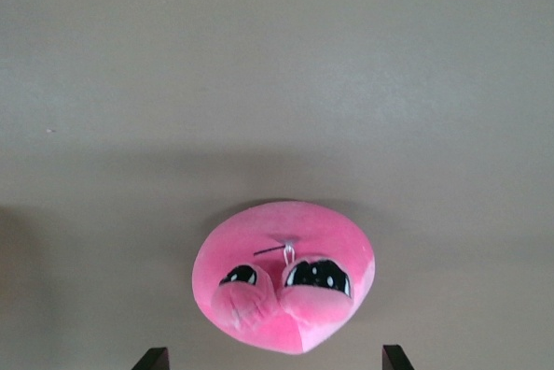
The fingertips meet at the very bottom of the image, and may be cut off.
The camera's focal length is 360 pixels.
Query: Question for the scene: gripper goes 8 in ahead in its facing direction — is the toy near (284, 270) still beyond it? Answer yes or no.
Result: No.
